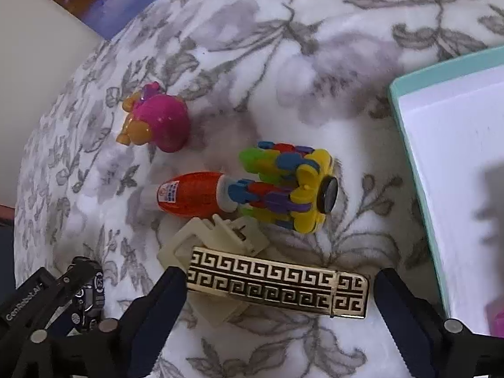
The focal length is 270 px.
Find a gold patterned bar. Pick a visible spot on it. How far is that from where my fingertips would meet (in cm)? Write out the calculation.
Where the fingertips would meet: at (280, 269), depth ≈ 12.9 cm
Gold patterned bar: at (259, 281), depth ≈ 10.9 cm
Ahead = object depth − fingertip depth = 10.9 − 12.9 = -2.0 cm
Right of the fingertips ≈ -0.9 cm
Down from the fingertips ≈ 0.0 cm
Straight-line distance = √(ahead² + right² + down²) = √((-2.0)² + (-0.9)² + 0.0²) = 2.2 cm
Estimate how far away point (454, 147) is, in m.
0.108
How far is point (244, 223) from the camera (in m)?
0.147
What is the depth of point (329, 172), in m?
0.118
